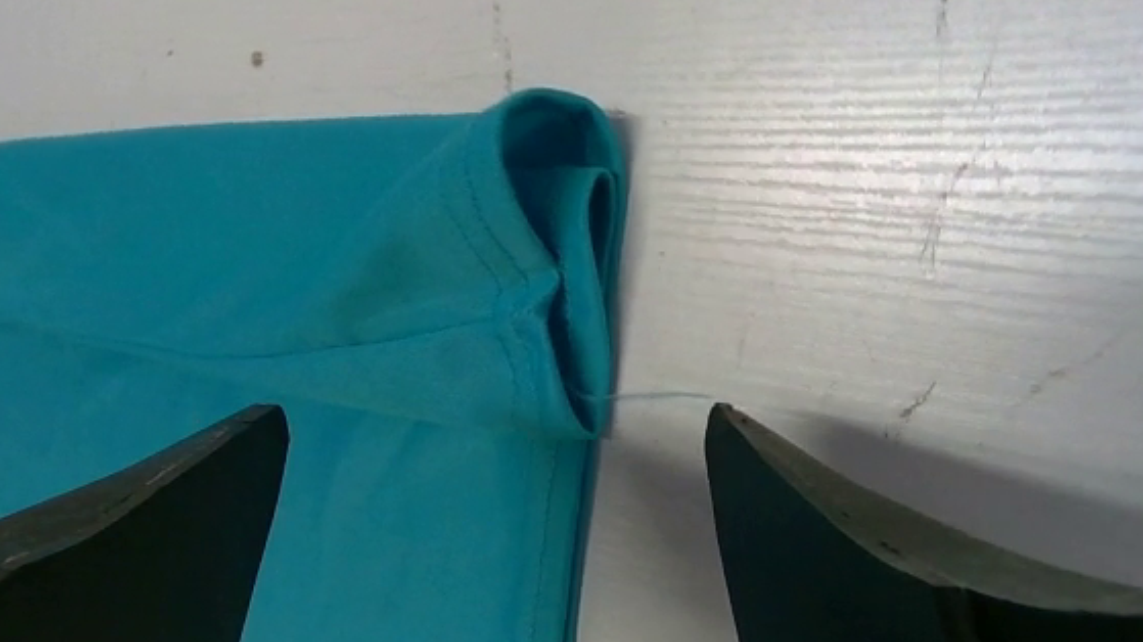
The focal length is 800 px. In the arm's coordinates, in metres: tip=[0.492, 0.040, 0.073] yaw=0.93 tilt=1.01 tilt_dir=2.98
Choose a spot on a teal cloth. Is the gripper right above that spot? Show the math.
Teal cloth: at (397, 279)
Spot straight below the gripper: (644, 398)
Error right in the image ≈ -0.065 m
Error up in the image ≈ 0.030 m
Image right, in the arm's axes = (cos(yaw), sin(yaw)) = (cos(0.93), sin(0.93)) = (0.598, 0.802)
Image up, in the arm's axes = (-sin(yaw), cos(yaw)) = (-0.802, 0.598)
Move = error right × image right + error up × image up = -0.065 × (0.598, 0.802) + 0.030 × (-0.802, 0.598) = (-0.063, -0.034) m
Target = tip + move = (0.492, 0.040) + (-0.063, -0.034) = (0.429, 0.006) m
Length of the move = √((-0.063)² + (-0.034)²) = 0.072 m
Lined up (within 0.02 m)? 0.072 ≥ 0.02, so no
